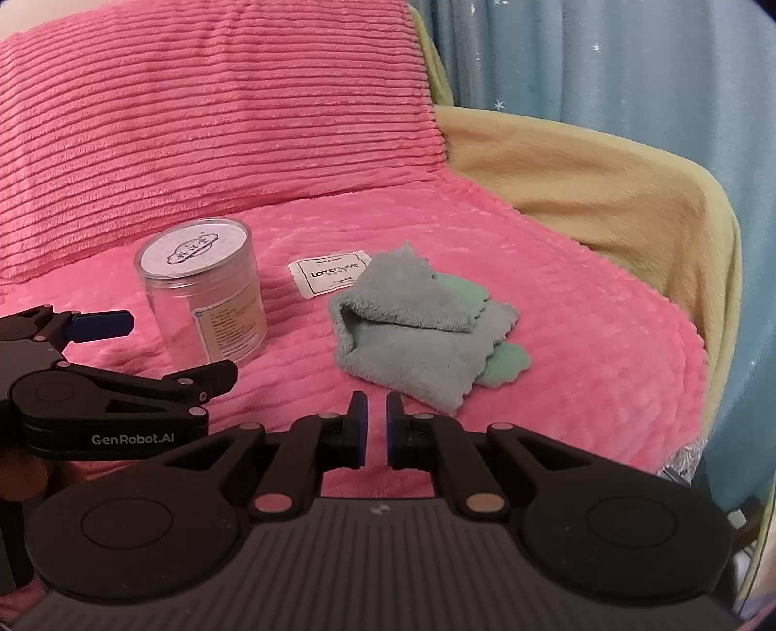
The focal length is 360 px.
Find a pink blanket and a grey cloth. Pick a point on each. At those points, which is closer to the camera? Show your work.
Pink blanket: pixel (324, 150), depth ≈ 54.2 cm
Grey cloth: pixel (408, 336), depth ≈ 23.5 cm
Comparison: 23.5 < 54.2
Answer: grey cloth
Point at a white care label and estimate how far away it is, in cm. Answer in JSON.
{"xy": [321, 274], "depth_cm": 35.1}
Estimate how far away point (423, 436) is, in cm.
9.7
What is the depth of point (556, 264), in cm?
37.1
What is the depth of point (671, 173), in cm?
27.8
